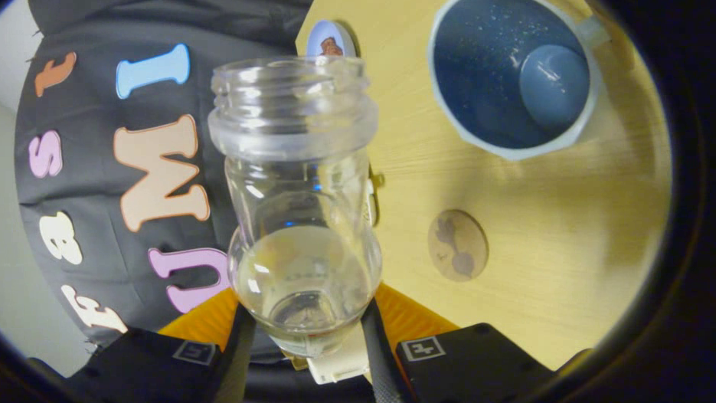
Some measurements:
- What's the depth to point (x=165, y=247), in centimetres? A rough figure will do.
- ~55 centimetres
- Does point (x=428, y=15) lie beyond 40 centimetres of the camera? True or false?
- false
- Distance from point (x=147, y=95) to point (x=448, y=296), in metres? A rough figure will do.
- ~0.89 metres
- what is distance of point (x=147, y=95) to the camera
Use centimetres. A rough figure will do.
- ~48 centimetres
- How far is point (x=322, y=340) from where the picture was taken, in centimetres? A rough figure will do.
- ~11 centimetres
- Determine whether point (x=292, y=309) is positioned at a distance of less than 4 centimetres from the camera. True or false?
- false
